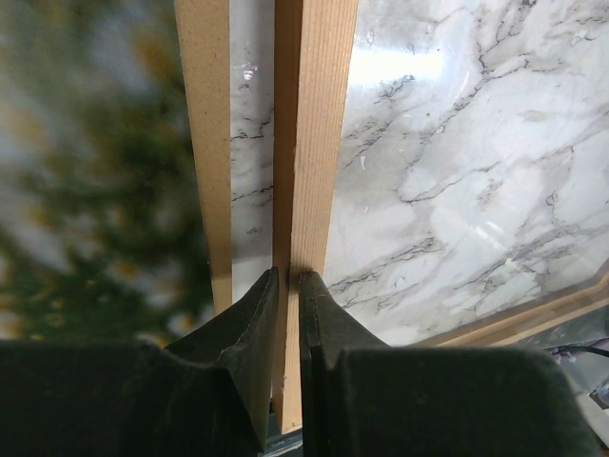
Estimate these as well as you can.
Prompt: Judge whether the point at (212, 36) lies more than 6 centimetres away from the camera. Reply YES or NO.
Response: YES.

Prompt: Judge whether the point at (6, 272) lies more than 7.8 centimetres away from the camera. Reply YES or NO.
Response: YES.

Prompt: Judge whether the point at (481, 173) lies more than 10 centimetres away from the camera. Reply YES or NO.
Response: YES.

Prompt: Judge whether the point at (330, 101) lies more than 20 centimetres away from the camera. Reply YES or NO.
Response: NO.

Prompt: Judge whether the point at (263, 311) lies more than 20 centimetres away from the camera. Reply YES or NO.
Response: NO.

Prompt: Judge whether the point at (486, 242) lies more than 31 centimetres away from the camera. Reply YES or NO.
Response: NO.

